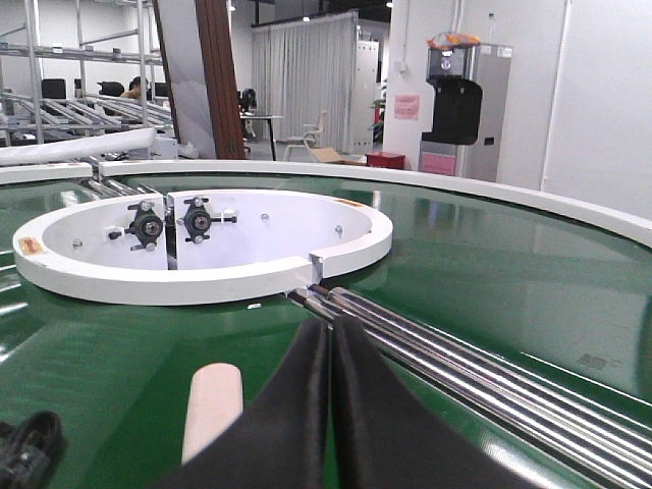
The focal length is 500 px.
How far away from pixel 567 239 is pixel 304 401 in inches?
41.77

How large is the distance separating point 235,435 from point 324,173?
5.438 feet

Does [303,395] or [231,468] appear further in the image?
[303,395]

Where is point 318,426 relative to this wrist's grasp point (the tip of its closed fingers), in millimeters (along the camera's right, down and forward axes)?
(-2, 3, -38)

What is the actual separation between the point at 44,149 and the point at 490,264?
1.64 meters

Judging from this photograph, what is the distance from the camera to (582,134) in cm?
324.6

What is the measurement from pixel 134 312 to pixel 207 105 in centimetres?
160.8

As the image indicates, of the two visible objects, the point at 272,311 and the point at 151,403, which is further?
the point at 272,311

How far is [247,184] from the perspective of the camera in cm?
152.4

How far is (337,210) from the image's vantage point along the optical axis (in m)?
1.11

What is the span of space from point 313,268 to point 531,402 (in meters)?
0.34

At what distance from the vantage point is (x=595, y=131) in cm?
318.5

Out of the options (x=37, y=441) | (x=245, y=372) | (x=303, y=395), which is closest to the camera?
(x=303, y=395)

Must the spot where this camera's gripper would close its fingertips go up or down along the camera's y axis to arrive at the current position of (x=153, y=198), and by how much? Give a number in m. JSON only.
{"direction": "up", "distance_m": 0.092}

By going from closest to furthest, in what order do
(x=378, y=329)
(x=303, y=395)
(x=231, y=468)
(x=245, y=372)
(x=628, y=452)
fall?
(x=231, y=468) → (x=303, y=395) → (x=628, y=452) → (x=245, y=372) → (x=378, y=329)

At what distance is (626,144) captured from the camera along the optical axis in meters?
3.06

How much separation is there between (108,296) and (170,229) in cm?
49.8

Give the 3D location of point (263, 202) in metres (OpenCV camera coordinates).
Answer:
(-0.151, -0.059, 1.187)

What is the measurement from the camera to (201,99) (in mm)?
2116

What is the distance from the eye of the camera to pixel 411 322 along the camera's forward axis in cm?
62.5

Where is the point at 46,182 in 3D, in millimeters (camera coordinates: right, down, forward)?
(-782, -123, 1413)

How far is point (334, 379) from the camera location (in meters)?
0.10

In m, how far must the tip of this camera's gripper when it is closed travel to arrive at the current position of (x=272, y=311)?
0.53

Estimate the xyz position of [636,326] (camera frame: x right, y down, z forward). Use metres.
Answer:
(0.384, 0.124, 0.635)

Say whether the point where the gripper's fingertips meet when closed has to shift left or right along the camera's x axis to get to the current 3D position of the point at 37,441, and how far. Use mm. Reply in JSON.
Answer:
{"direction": "left", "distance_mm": 214}

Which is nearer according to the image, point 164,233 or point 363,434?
point 363,434

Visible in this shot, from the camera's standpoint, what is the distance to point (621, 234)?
3.482 feet
